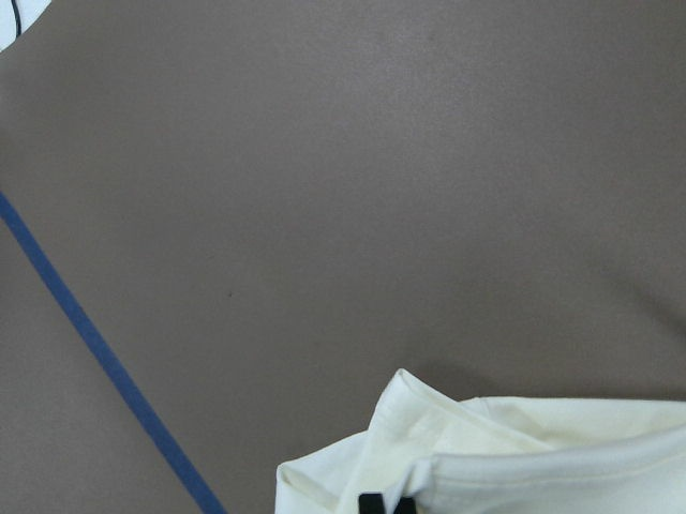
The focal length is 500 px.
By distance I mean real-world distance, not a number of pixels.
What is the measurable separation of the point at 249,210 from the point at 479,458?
0.499 feet

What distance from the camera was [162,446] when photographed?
0.247 meters

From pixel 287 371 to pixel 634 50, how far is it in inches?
7.96

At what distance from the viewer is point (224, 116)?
0.840 feet

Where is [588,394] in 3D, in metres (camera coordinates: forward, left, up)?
(0.194, -0.096, -0.055)

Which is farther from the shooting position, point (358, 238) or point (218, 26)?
point (218, 26)

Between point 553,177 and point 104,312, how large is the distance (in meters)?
0.232

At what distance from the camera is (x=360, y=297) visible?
0.225 meters

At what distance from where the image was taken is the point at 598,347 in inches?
7.67

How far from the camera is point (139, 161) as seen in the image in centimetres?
26.8

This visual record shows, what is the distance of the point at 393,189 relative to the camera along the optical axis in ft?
0.741

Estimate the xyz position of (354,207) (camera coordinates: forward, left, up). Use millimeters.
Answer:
(230, -5, 22)

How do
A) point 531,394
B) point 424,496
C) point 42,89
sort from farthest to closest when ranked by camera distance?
point 42,89, point 531,394, point 424,496

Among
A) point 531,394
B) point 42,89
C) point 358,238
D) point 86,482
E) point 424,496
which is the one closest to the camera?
point 424,496

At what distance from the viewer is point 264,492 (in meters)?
0.229

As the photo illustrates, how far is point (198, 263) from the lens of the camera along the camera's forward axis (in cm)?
25.2

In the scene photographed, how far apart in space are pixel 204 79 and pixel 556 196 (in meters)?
0.185

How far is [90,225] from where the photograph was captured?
0.274 meters

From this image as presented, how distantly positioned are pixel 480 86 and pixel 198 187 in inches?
5.75

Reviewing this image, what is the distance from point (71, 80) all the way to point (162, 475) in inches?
8.91

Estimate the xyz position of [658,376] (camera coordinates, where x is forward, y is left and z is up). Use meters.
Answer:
(0.188, -0.119, -0.046)

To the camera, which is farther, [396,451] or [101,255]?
[101,255]
